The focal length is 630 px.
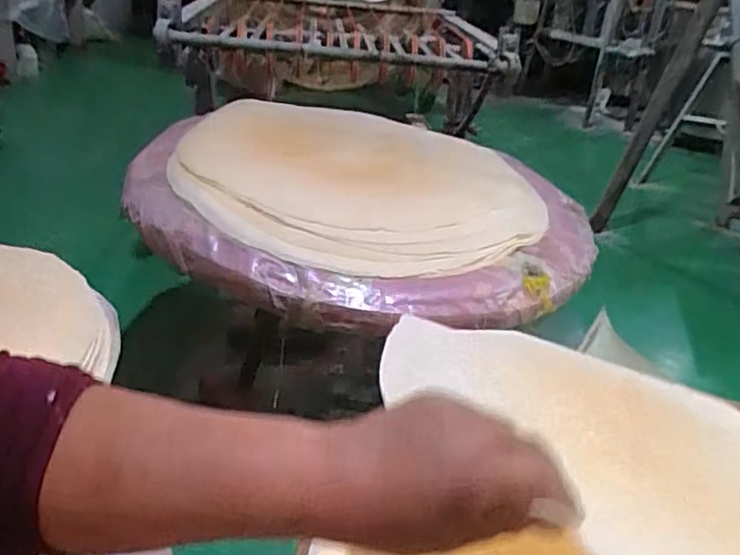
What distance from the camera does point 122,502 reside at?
0.314 meters

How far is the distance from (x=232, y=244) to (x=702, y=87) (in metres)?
2.291

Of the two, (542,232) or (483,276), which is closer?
(483,276)

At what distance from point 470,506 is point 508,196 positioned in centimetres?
88.8

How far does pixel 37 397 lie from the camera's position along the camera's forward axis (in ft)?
1.064

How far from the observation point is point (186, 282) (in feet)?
5.378

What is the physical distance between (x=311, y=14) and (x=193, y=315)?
1.456 m

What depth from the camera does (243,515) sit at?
0.314 metres

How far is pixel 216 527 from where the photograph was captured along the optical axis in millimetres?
320

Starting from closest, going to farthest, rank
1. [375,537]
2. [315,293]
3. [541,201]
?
[375,537]
[315,293]
[541,201]

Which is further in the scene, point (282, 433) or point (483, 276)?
point (483, 276)

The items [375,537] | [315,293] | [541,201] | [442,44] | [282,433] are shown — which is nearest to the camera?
[375,537]

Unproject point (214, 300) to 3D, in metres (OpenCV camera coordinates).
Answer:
(-0.392, 0.059, 1.593)

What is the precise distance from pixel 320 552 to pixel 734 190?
7.388ft

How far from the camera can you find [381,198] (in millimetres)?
988

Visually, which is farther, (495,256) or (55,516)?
(495,256)

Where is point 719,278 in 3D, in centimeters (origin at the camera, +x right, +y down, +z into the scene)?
(108.1, 0.4, 195.2)

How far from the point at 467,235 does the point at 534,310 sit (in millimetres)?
147

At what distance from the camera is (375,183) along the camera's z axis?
105.8 centimetres

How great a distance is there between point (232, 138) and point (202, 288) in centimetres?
57.6

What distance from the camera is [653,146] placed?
2.669m

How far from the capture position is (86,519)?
313mm

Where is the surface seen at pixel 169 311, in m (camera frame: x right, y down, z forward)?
(-0.532, 0.091, 1.677)
